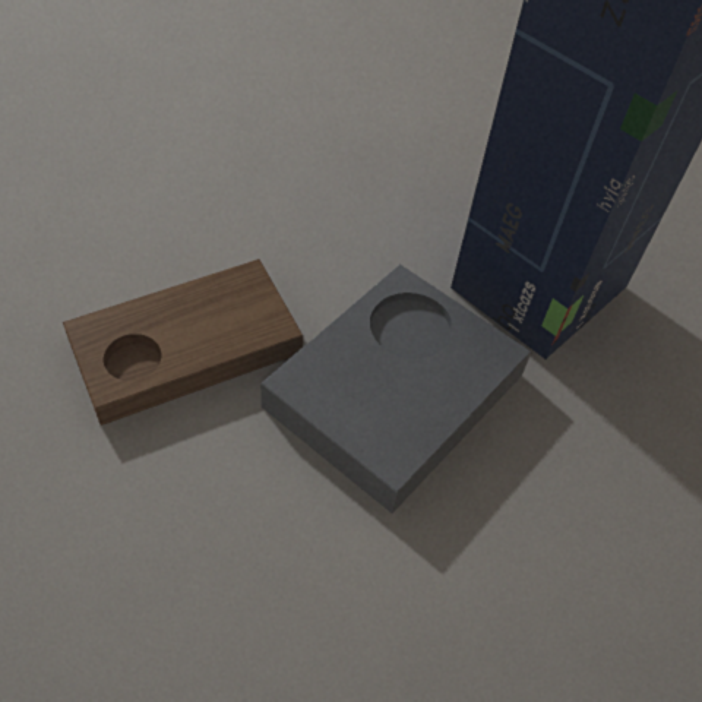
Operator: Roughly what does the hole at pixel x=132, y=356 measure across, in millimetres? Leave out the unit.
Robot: 23
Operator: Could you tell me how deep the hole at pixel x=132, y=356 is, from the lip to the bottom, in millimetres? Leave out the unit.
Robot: 7
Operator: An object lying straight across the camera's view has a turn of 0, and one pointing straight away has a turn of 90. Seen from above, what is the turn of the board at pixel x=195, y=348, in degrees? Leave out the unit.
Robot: 27
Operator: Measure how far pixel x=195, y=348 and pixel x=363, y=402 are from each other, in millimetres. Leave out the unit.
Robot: 73
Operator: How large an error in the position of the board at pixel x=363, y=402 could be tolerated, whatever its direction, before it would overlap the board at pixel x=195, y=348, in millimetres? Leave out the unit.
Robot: 6
